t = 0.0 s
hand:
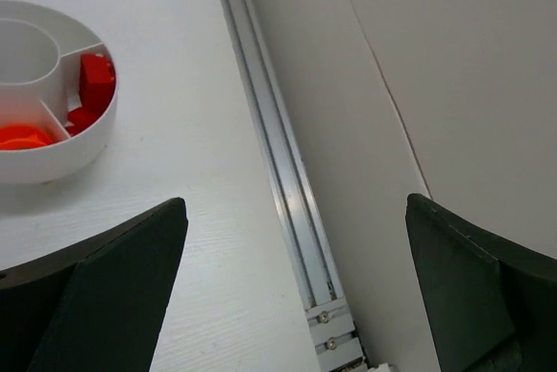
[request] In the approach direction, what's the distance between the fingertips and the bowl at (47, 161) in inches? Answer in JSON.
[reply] {"result_in": 4.3}
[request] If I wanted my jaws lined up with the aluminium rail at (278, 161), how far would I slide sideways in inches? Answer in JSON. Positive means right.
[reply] {"right_in": -1.4}
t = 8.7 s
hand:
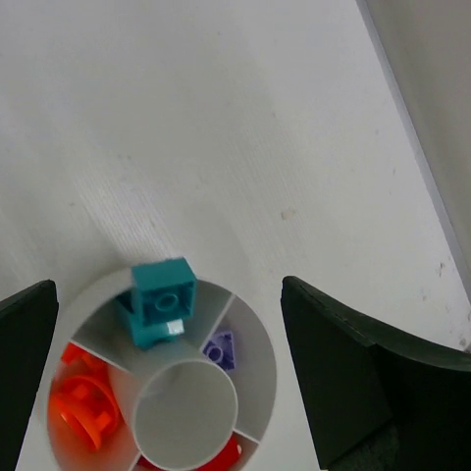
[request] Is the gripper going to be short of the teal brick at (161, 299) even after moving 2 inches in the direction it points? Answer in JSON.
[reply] {"result": false}
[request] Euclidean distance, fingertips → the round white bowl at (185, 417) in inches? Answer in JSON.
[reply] {"result_in": 5.2}
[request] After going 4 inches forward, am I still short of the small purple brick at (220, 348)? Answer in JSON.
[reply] {"result": false}
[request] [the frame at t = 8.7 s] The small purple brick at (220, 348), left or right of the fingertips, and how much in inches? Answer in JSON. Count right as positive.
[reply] {"right_in": 1.3}
